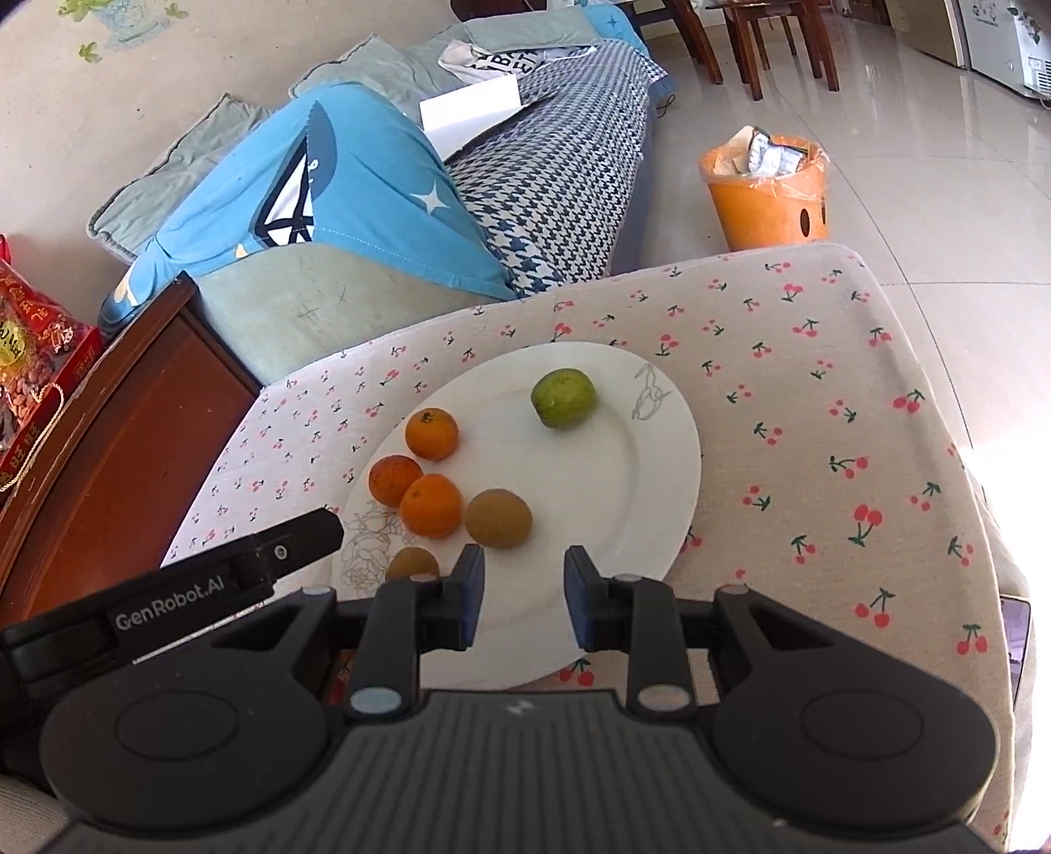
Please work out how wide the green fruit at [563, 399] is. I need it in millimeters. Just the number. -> 32
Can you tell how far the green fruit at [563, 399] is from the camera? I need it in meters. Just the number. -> 0.241
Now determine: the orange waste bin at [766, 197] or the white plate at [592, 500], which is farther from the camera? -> orange waste bin
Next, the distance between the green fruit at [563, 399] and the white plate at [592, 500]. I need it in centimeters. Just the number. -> 5.3
